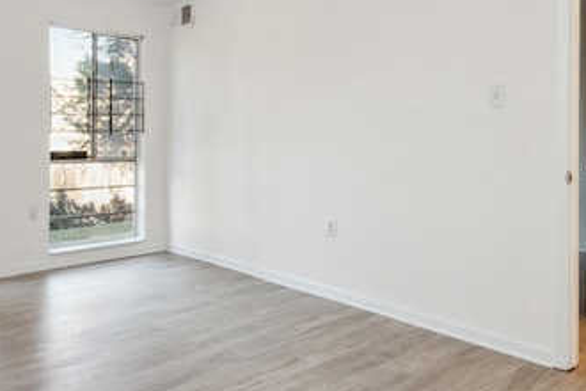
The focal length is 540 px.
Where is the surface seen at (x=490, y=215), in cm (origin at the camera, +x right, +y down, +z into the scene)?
(110, 10, 315)

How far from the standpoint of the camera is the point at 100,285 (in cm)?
433

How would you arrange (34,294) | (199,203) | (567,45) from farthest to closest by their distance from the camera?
(199,203) → (34,294) → (567,45)

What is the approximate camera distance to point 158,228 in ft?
18.3

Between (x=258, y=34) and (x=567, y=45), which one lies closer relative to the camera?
(x=567, y=45)

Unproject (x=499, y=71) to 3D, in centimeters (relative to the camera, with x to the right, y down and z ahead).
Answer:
(114, -69, 303)

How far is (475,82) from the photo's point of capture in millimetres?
3142

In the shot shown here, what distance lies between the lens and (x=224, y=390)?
261cm

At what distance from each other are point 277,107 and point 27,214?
2.38 m

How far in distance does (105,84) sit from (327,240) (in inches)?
106

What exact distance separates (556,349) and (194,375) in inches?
72.1

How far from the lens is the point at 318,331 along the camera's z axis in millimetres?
3415

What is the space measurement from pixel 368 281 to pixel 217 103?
2.18 metres

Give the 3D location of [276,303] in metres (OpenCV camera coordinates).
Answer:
(-0.13, 0.75, 3.97)

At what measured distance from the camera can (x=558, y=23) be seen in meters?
2.77

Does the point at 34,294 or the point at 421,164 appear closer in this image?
the point at 421,164

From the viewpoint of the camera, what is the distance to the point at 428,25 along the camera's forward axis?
10.9 feet

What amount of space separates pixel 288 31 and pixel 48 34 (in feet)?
7.18

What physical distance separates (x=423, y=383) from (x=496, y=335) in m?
0.67

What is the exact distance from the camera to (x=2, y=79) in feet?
14.2

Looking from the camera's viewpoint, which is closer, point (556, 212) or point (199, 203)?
point (556, 212)

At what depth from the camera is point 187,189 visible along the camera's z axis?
5.39 meters

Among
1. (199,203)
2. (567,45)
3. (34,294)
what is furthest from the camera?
(199,203)
